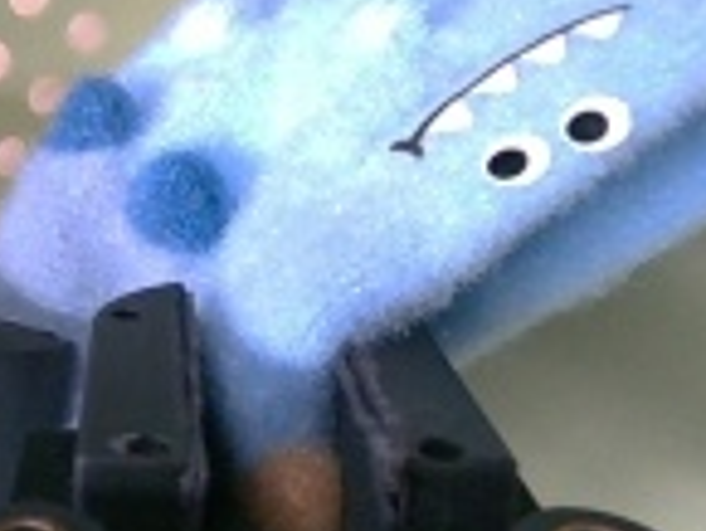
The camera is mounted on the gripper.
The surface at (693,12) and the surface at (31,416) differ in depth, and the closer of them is the surface at (693,12).
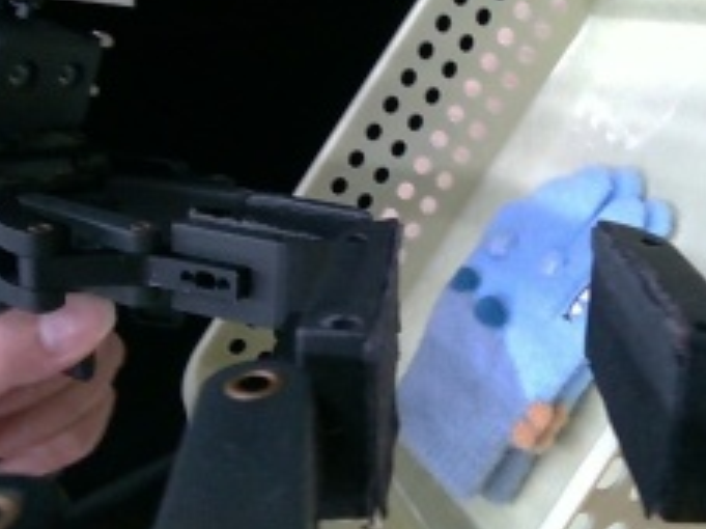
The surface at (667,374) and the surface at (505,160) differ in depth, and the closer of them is the surface at (667,374).
